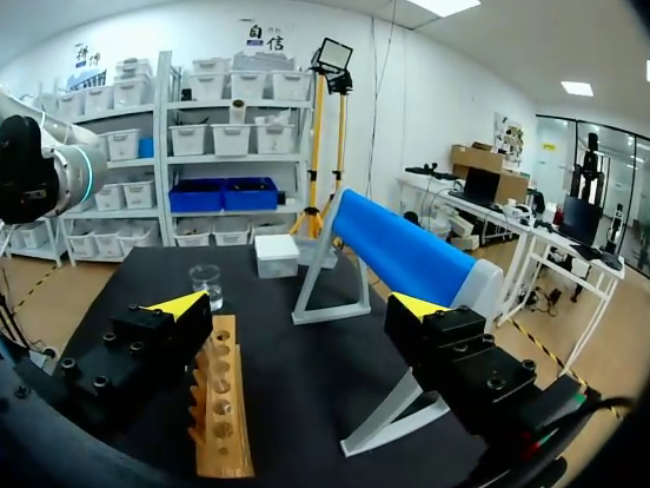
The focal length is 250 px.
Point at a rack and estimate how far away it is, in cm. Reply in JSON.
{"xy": [221, 404], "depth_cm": 19.6}
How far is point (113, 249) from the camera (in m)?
1.695
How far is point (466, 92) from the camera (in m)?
2.718
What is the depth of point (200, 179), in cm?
226.3
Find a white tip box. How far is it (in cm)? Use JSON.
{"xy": [276, 254], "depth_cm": 60.5}
